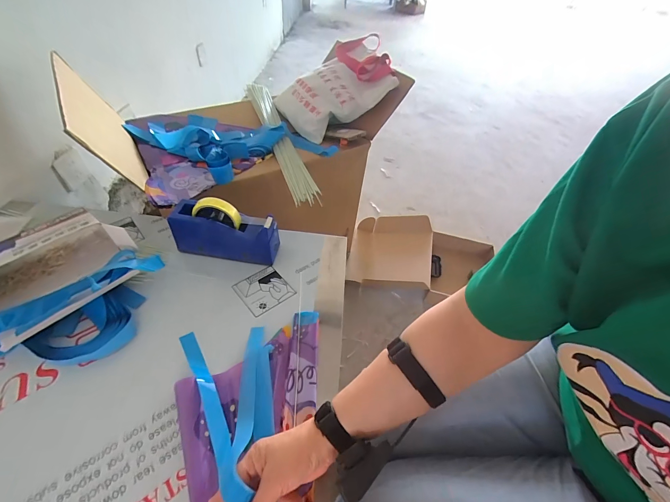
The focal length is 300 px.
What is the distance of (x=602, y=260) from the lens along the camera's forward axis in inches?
8.63

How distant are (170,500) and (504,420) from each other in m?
0.445

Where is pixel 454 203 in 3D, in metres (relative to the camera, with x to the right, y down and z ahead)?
(0.587, -0.234, 1.498)

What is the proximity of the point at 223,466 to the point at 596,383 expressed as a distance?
40.1 cm

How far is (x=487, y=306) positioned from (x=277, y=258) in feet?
1.432

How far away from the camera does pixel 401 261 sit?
1.249m

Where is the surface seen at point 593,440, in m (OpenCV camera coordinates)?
(0.273, 0.200, 0.321)

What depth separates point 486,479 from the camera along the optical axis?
37.1 centimetres

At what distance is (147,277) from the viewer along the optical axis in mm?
594

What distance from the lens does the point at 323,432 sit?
0.349 metres

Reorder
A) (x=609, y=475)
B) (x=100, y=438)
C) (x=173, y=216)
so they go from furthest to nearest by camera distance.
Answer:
(x=173, y=216), (x=100, y=438), (x=609, y=475)

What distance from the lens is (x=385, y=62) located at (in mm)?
881

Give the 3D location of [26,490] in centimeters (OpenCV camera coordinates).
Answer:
(-38.4, 29.8, 37.9)

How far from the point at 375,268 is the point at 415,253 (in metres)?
0.178

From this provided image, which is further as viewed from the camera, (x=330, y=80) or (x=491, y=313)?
(x=330, y=80)

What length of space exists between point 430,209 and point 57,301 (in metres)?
1.370

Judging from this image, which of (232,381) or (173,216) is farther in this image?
(173,216)

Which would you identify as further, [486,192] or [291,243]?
[486,192]

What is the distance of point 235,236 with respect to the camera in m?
0.603

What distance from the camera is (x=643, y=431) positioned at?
0.220m

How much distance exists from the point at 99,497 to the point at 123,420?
0.284 feet

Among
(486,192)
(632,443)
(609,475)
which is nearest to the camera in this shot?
(632,443)

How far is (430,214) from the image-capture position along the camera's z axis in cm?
146.0
